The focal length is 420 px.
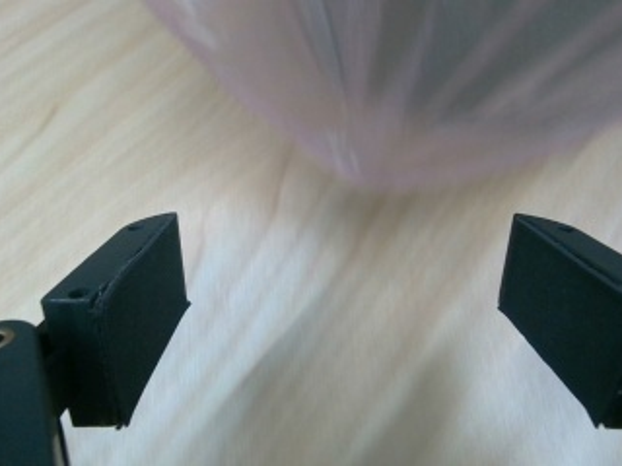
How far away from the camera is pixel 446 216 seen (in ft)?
0.472

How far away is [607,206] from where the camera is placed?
14.2cm

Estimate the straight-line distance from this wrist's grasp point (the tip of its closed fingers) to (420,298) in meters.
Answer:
0.033

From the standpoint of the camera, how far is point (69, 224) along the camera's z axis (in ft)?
0.498

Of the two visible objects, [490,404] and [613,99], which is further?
[613,99]

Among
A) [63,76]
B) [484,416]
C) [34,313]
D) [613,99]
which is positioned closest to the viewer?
[484,416]

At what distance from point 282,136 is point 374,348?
0.290ft

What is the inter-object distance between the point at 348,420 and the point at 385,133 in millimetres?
99

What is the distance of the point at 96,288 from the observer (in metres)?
0.067

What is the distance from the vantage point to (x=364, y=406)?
117mm

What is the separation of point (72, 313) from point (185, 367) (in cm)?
6.7

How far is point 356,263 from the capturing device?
138 millimetres

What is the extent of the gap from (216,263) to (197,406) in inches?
1.77

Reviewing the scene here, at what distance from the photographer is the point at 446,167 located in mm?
154

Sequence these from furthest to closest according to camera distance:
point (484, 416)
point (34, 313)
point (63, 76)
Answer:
point (63, 76) > point (34, 313) > point (484, 416)

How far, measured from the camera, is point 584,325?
7.6 cm

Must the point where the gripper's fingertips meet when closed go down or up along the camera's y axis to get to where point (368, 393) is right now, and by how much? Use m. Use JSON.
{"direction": "down", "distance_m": 0.039}

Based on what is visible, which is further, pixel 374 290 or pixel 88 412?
pixel 374 290

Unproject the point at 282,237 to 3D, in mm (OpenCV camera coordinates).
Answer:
(-10, 2, 144)

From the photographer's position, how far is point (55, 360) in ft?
0.207

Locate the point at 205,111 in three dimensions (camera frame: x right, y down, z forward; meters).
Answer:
(-0.044, -0.051, 0.176)

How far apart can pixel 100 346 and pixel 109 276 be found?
1.2 cm

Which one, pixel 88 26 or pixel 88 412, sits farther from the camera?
pixel 88 26

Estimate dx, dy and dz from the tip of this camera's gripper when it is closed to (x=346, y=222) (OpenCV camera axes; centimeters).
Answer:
(0.3, -1.0, 3.2)

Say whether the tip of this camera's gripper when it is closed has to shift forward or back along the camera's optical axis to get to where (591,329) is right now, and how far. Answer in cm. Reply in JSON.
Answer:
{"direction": "back", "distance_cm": 3.8}

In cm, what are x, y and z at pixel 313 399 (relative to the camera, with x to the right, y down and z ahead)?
(0.1, 4.7, 11.9)
